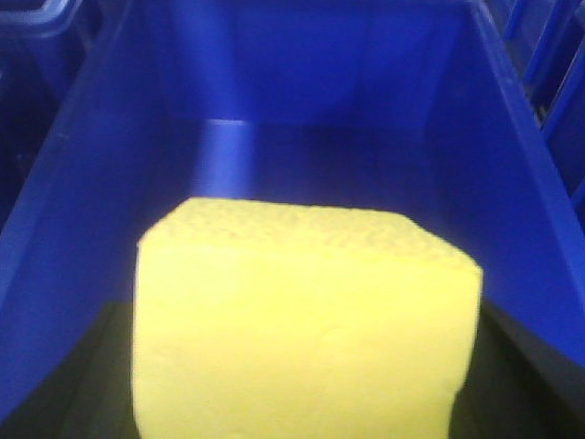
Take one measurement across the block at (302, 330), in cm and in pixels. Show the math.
Physical span ≈ 5.5 cm
Edges: (132, 330), (476, 330)
Apparent span = 476 - 132 = 344 px
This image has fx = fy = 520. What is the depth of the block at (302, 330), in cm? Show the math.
Depth = focal length · physical span / apparent span = 520 · 5.5 / 344 = 8.3 cm
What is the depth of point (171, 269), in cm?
8.2
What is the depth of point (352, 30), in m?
0.54
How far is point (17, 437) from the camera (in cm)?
6.9
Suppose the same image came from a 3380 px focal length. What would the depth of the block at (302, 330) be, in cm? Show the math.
Depth = focal length · physical span / apparent span = 3380 · 5.5 / 344 = 54.0 cm
